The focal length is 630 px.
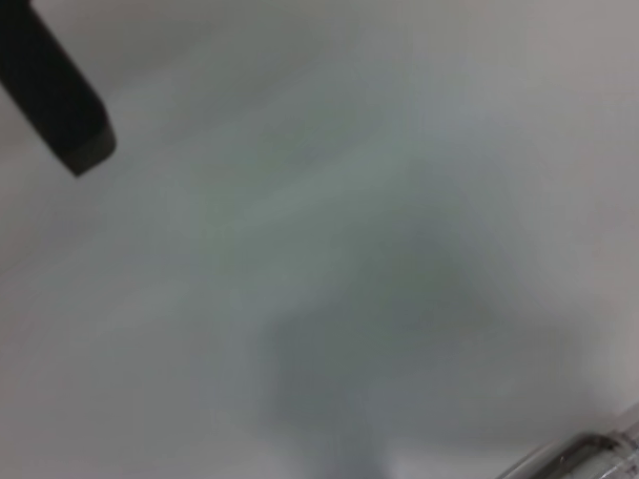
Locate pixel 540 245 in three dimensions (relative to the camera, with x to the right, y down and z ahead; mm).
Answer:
(65, 2, 186)

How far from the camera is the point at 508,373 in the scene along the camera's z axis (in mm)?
186

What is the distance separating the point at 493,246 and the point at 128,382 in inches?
4.59

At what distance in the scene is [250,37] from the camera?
194 mm

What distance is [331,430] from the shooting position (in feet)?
0.621

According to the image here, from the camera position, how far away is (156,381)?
194 mm

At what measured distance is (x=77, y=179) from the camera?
197mm

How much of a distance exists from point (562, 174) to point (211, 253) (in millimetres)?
106

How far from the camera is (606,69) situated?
0.609 feet

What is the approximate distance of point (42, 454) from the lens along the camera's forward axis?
197 mm

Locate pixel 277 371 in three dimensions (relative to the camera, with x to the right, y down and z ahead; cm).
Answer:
(-1.2, 4.0, 19.1)

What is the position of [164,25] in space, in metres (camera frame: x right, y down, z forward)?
(-0.047, -0.065, 0.196)

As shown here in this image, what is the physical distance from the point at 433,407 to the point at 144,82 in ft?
0.428

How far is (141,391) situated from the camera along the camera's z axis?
19.4cm

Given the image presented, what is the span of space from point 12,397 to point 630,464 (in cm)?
18.1

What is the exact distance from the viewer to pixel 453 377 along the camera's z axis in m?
0.187

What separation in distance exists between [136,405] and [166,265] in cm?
4.3

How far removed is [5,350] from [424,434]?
0.423ft
